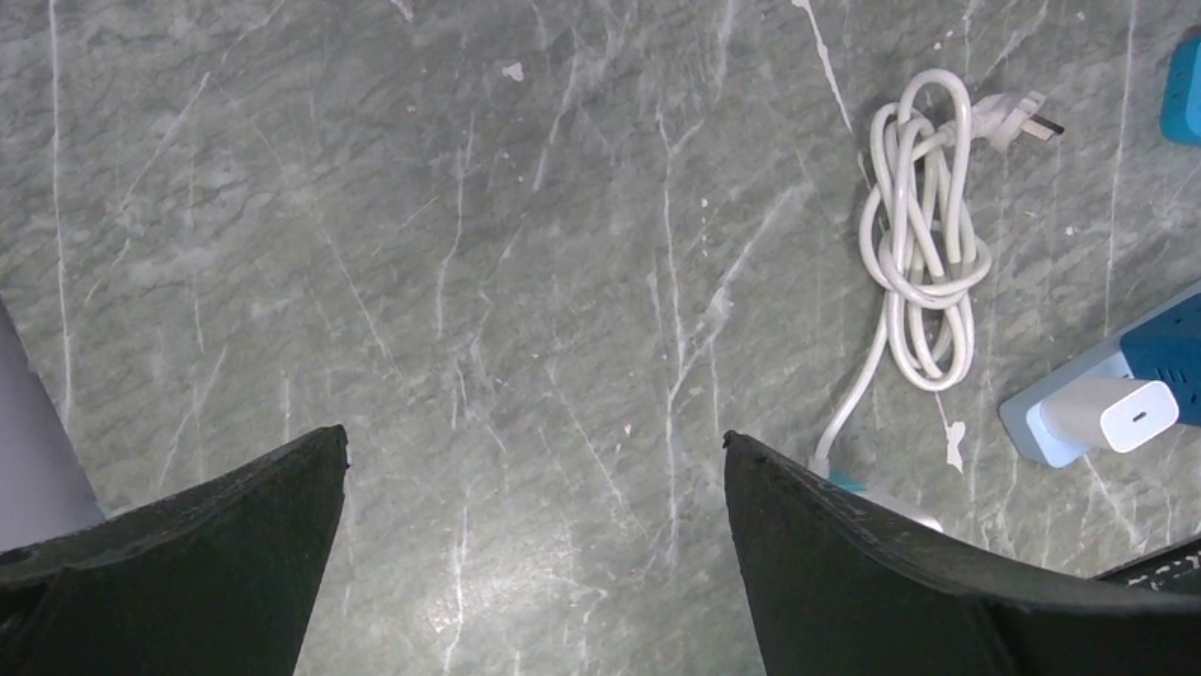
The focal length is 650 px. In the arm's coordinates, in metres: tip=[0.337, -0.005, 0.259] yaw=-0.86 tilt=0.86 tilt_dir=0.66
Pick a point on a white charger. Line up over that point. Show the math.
White charger: pixel (1114, 415)
Going straight down, the gripper lands at: (524, 382)
Offset right in the image ≈ 0.319 m
Offset up in the image ≈ -0.012 m
Image right, in the arm's axes = (cos(yaw), sin(yaw)) = (cos(-0.86), sin(-0.86)) = (0.652, -0.758)
Image up, in the arm's axes = (-sin(yaw), cos(yaw)) = (0.758, 0.652)
Move = offset right * image right + offset up * image up = 0.319 * (0.652, -0.758) + (-0.012) * (0.758, 0.652) = (0.199, -0.250) m
New position = tip + move = (0.337, -0.005) + (0.199, -0.250) = (0.536, -0.255) m
Length of the move = sqrt(0.199^2 + (-0.250)^2) = 0.320 m
Lined up to begin with (within 0.02 m)? 0.320 >= 0.02, so no
